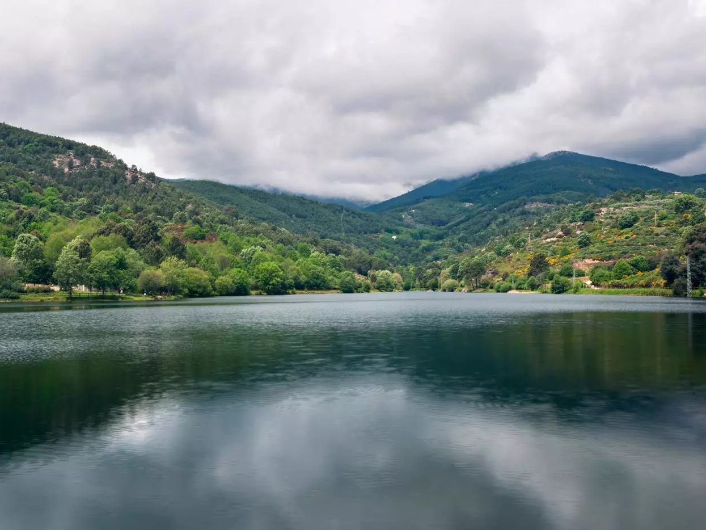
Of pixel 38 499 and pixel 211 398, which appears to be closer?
pixel 38 499

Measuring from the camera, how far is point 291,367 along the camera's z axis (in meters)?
36.5

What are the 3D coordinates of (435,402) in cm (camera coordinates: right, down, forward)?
(384, 641, 2667)

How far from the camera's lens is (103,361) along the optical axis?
38803 mm

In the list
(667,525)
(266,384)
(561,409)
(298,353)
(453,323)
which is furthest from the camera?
(453,323)

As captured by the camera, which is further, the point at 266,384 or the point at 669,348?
the point at 669,348

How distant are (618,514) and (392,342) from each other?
36.6 metres

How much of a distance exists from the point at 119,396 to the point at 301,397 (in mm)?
8962

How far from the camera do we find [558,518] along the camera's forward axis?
14.0 meters

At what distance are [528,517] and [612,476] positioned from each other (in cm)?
423

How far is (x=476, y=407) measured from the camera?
83.7ft

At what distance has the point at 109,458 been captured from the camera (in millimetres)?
18573

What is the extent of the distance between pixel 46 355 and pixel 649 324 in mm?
58997

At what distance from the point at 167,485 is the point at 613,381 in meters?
24.4

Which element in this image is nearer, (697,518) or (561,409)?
(697,518)

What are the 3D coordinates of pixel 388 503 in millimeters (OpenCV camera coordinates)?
(908, 6191, 14829)

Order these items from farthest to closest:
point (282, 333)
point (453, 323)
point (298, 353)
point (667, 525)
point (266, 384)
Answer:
point (453, 323), point (282, 333), point (298, 353), point (266, 384), point (667, 525)

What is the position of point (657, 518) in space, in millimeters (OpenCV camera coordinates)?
(7400, 6178, 14105)

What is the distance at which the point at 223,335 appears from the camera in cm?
5566

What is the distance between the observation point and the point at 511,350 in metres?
44.2

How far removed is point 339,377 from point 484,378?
824 centimetres

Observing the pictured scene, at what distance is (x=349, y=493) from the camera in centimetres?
1561

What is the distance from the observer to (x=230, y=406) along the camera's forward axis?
25.8m
